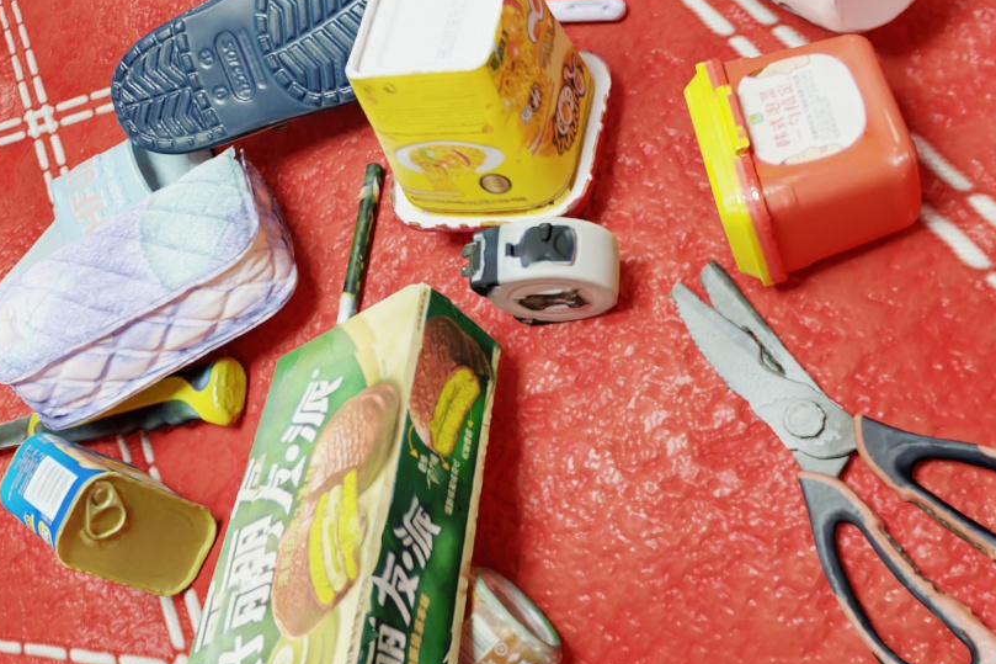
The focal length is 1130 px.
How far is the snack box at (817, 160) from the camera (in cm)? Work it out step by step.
Edges: (713, 59), (780, 283)
Physical size ≈ 10.2 cm
Apparent size = √((780 - 713)² + (283 - 59)²) = 234 px
Depth = focal length × physical size / apparent size = 1130 × 10.2 / 234 = 49.3 cm
